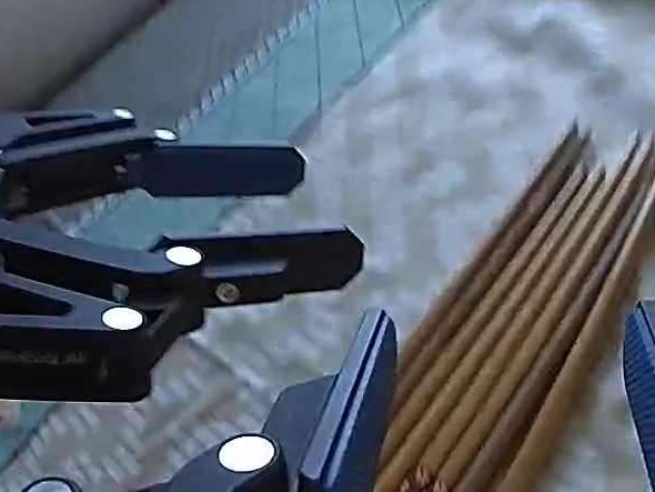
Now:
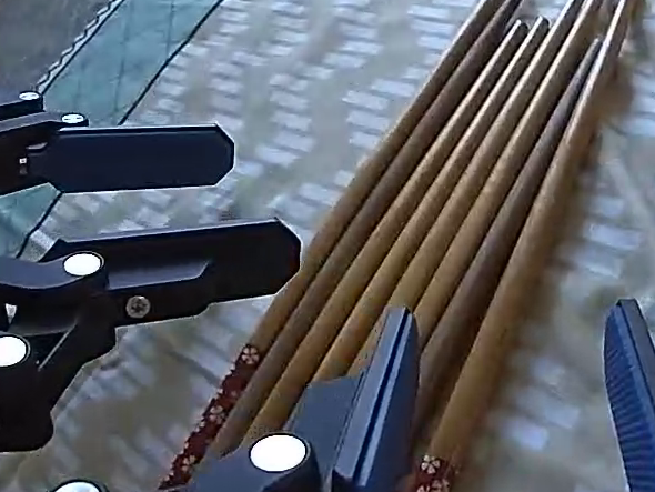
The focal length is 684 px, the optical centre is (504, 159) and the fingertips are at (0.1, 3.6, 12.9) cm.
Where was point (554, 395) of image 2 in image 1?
[588, 470]
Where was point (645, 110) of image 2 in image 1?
out of view
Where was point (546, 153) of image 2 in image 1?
[597, 282]
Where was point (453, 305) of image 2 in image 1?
[518, 397]
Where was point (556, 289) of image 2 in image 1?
[597, 391]
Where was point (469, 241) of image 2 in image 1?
[532, 348]
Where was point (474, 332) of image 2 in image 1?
[533, 417]
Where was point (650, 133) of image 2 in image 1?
out of view
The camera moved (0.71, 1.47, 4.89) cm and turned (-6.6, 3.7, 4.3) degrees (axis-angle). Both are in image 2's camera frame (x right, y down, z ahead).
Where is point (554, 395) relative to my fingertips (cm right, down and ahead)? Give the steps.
In image 1: (588, 470)
Lens distortion: too large to triangulate
Estimated depth ≈ 13.2 cm
Right of the camera ≈ 1.0 cm
Down from the camera ≈ 4.8 cm
Offset = (right, down, depth) - fingertips = (1.0, 4.8, 13.2) - (0.1, 3.6, 12.9) = (0.9, 1.2, 0.3) cm
Would the fingertips close on that exact spot? maybe
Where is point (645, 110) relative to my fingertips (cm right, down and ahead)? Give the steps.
In image 1: out of view, so can't triangulate
Estimated depth ≈ 17.3 cm
Right of the camera = (x - centre x) · depth / focal length = (645 - 504) · 17.3 / 684 = 3.6 cm
Down from the camera = (y - centre y) · depth / focal length = (110 - 159) · 17.3 / 684 = -1.2 cm
Offset = (right, down, depth) - fingertips = (3.6, -1.2, 17.3) - (0.1, 3.6, 12.9) = (3.5, -4.8, 4.4) cm
Would the fingertips close on that exact spot? no
